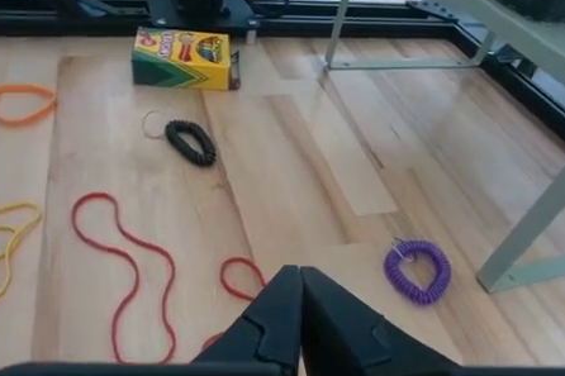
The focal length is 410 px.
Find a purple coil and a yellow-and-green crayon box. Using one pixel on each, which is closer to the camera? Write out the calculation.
Purple coil: at (426, 296), depth ~ 28.0 cm
Yellow-and-green crayon box: at (184, 58), depth ~ 40.9 cm
Depths: 28.0 < 40.9
Closer: purple coil
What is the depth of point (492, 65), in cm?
53.9
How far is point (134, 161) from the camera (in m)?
0.339
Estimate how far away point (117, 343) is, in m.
0.235
